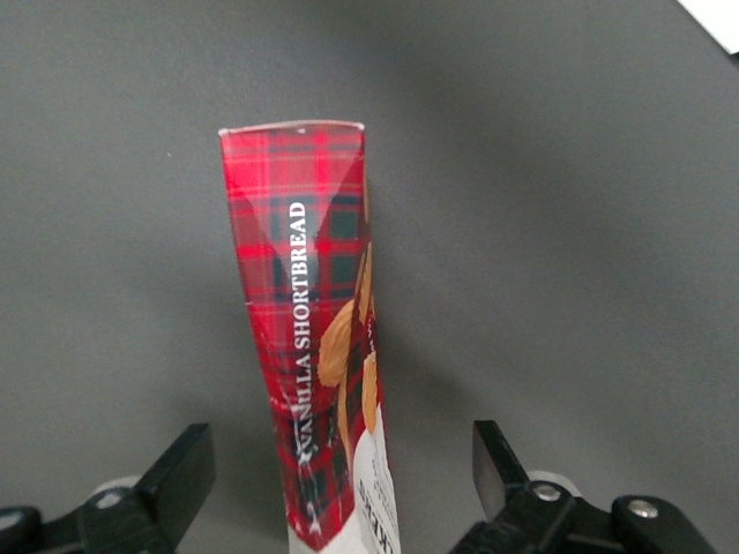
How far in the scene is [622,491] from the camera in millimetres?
259

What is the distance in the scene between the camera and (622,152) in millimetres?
238

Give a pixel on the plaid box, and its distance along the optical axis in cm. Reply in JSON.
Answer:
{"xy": [306, 300], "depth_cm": 11.6}

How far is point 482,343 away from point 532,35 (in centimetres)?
16.3

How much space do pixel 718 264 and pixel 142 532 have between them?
294mm

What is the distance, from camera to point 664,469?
260mm

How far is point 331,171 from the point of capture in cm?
11.4

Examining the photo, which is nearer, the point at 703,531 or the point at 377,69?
the point at 377,69

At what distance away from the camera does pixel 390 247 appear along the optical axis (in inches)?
9.22

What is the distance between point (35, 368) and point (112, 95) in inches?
5.64

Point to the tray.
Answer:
(722,17)

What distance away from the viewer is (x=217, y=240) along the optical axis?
227 mm

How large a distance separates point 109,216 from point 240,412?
4.74 inches

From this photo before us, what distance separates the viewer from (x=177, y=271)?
228 mm

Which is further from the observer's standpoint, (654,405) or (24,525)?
(654,405)

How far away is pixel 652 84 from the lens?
9.28 inches

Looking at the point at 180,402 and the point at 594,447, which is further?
the point at 594,447

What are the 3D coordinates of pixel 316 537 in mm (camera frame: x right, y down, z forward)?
(-16, 75, 131)

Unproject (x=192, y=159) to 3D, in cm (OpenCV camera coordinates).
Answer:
(-9.0, -6.1, 22.2)
